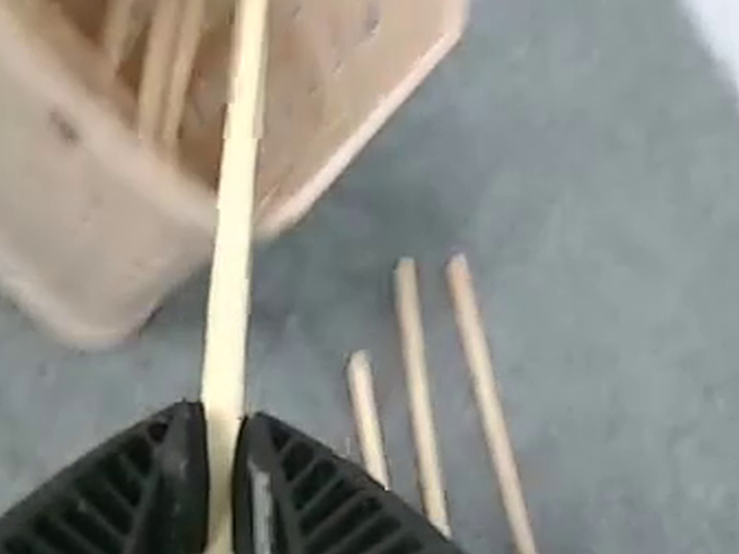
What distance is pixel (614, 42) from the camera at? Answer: 16.2 in.
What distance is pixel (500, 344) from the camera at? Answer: 14.2 in.
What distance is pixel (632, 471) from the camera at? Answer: 14.5 in.
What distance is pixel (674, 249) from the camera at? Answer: 15.7 in.
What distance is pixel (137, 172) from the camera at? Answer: 7.4 in.
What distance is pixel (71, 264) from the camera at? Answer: 10.4 in.
